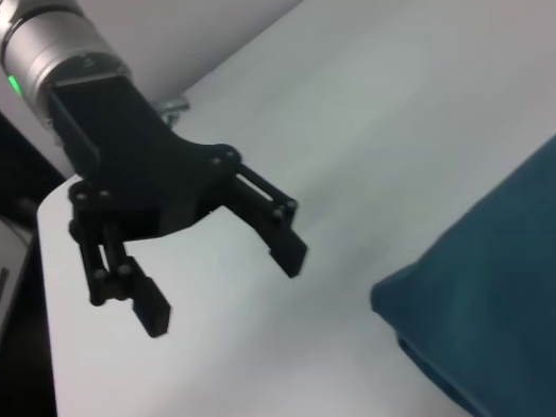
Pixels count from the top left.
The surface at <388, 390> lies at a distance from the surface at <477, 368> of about 1.9 inches.
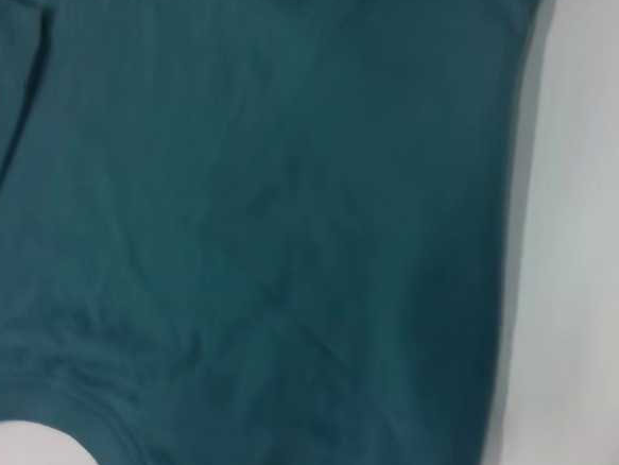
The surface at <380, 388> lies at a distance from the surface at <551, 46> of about 5.8 inches.
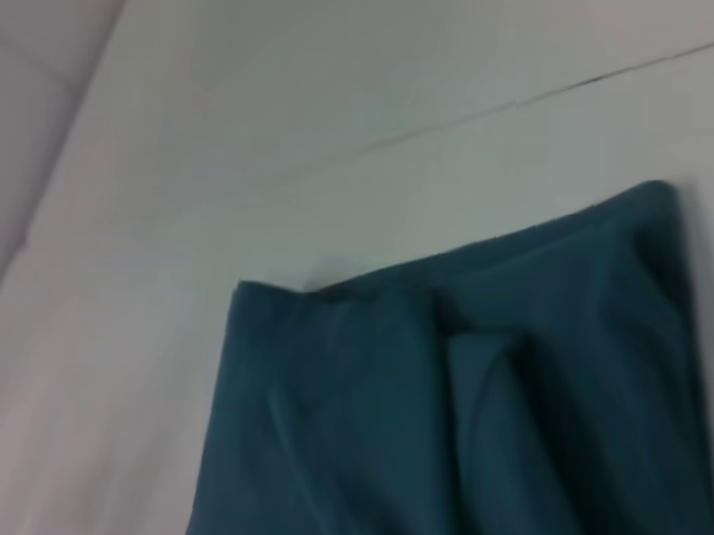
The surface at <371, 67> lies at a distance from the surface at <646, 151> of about 9.9 inches.
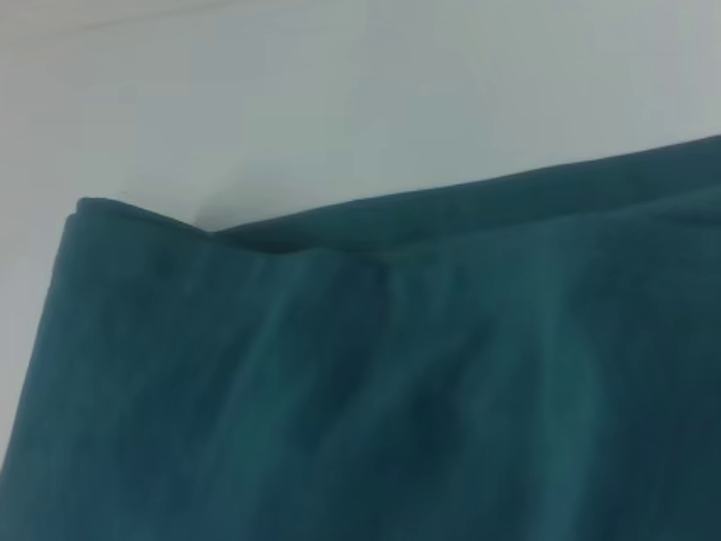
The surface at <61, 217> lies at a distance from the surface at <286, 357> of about 6.0 inches.
